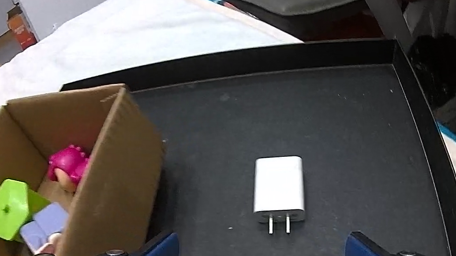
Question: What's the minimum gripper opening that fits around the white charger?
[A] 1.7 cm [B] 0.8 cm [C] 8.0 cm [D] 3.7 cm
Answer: [D]

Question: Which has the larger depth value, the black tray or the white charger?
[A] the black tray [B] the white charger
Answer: [A]

